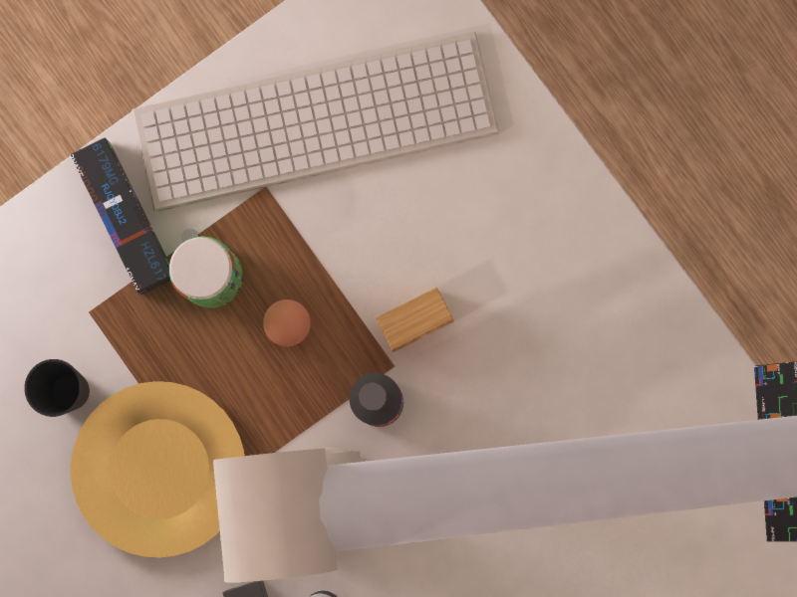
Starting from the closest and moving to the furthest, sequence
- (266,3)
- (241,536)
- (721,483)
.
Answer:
(241,536) → (721,483) → (266,3)

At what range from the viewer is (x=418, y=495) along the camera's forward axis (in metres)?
1.670

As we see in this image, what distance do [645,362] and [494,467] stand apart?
2.511 ft

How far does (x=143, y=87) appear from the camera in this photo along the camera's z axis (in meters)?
3.371

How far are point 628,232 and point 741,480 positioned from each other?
72.7 cm

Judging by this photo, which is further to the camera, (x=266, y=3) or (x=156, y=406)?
(x=266, y=3)

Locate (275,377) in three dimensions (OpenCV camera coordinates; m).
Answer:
(-0.150, 0.097, 2.435)

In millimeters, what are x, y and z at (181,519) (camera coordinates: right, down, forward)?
(-263, 269, 2417)

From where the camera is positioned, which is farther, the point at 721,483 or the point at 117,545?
the point at 117,545

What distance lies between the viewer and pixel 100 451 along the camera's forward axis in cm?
242.3

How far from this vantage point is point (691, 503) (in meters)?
1.755

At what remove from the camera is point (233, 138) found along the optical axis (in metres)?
2.447

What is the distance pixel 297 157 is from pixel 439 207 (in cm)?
18.5

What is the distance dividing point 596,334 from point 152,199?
1.860ft

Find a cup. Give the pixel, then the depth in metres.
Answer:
[55, 388], 2.437 metres

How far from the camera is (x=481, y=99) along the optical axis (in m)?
2.444

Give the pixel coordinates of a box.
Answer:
(123,215)

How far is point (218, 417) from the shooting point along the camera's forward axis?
7.935 feet

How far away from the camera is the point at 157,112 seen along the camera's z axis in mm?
2449
